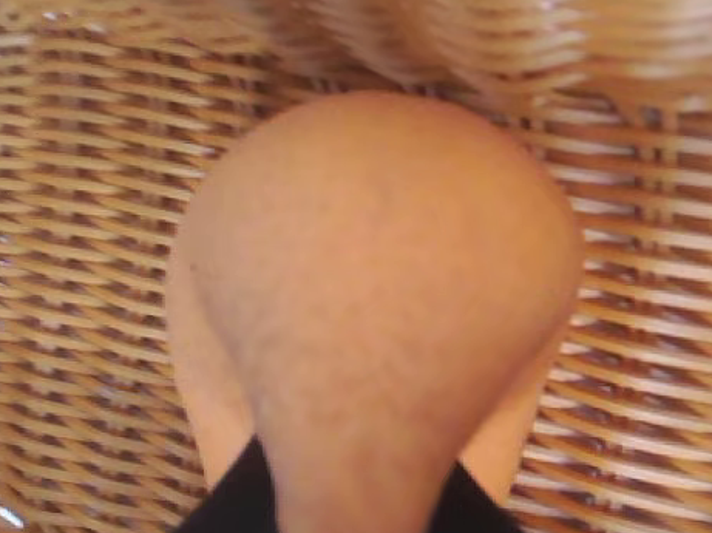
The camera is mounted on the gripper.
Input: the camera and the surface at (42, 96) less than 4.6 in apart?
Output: No.
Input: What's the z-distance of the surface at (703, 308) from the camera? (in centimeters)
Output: Depth: 14.1 cm.
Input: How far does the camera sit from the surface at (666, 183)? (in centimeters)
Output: Maybe 14.2 cm.
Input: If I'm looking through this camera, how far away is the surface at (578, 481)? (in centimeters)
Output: I'd estimate 15.0 cm.
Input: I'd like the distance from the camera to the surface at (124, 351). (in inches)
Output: Roughly 7.1 in from the viewpoint.
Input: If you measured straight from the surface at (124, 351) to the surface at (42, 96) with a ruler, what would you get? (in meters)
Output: Best guess: 0.063 m.
